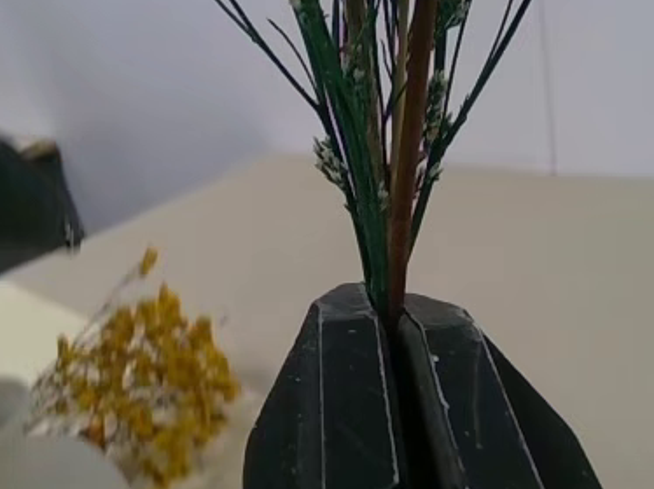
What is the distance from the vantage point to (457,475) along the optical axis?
6.1 cm

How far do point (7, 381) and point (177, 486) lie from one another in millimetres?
162

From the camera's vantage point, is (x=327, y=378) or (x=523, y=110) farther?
(x=523, y=110)

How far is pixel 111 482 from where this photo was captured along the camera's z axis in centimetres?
23.0

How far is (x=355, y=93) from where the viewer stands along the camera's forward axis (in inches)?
3.39

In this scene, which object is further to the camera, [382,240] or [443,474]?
[382,240]

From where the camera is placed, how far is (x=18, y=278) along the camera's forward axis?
2.411 feet

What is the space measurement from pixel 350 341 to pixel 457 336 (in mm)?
12

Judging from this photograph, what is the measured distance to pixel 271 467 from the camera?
64 mm

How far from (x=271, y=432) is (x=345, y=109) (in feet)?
0.133

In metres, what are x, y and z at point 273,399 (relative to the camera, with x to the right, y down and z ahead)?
(-0.006, 0.016, 0.072)

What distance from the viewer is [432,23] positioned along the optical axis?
8.4cm

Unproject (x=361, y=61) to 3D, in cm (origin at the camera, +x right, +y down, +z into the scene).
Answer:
(0.4, -2.3, 8.6)

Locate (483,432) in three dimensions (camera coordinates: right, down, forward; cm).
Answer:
(1.5, 1.8, 6.5)

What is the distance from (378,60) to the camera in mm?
87

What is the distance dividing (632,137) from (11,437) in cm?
56.7

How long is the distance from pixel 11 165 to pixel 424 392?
0.126m

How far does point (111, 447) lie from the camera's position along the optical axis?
0.363 meters

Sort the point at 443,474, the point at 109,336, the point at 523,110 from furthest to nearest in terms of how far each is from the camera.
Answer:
the point at 523,110 → the point at 109,336 → the point at 443,474

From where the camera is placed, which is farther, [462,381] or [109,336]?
[109,336]

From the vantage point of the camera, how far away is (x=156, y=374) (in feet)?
1.206

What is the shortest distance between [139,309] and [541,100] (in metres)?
0.451

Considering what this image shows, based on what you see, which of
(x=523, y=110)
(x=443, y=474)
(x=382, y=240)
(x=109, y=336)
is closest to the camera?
(x=443, y=474)
